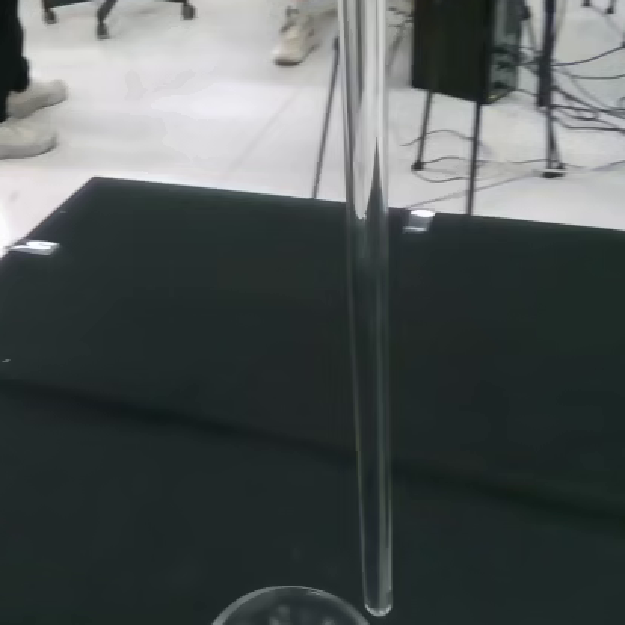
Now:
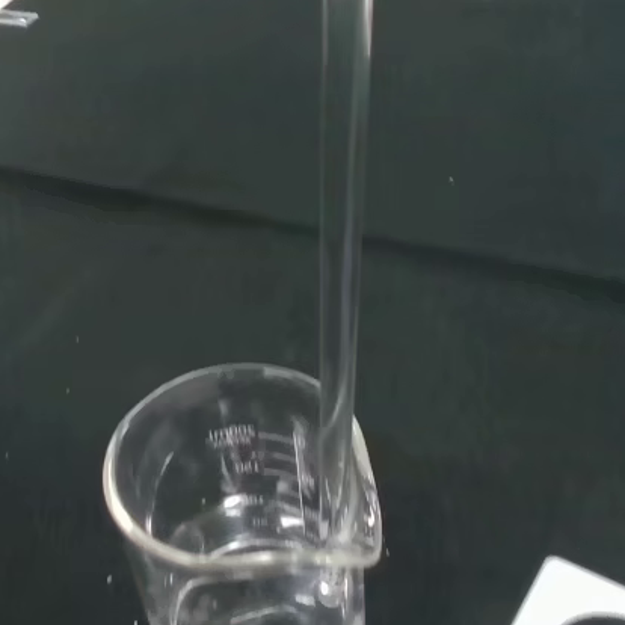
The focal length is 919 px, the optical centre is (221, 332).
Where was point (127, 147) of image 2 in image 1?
[149, 368]
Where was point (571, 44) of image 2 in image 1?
[490, 284]
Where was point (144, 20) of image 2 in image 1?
[149, 252]
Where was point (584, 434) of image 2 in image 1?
[518, 614]
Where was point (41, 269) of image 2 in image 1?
[92, 478]
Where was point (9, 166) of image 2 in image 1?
[54, 386]
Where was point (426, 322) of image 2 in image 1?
[397, 523]
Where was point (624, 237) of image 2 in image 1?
[538, 453]
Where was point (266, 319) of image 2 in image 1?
[275, 521]
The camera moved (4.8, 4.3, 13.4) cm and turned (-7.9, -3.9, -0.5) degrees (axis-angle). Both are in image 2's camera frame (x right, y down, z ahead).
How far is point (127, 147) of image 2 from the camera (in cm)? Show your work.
In image 1: (149, 368)
Lens distortion: small
Without the rotation = (149, 368) rotated by (7.9, 3.9, 0.5) degrees = (212, 241)
Parallax in y = 241 - 147 = 94 px
Pixels from centre = 241 - 332 = -91 px
Depth = (focal length * move down - pixels from centre * move ahead) / parallax = (919 * 4.3 - (-91) * 13.4) / 94 = (3951.7 - (-1219.4)) / 94 = 5171.1 / 94 = 55.0 cm
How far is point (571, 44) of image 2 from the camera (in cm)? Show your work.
In image 1: (490, 284)
Lens distortion: small
Without the rotation = (490, 284) rotated by (7.9, 3.9, 0.5) degrees = (566, 155)
Parallax in y = 155 - 44 = 111 px
Pixels from centre = 155 - 332 = -177 px
Depth = (focal length * move down - pixels from centre * move ahead) / parallax = (919 * 4.3 - (-177) * 13.4) / 111 = (3951.7 - (-2371.8)) / 111 = 6323.5 / 111 = 57.0 cm
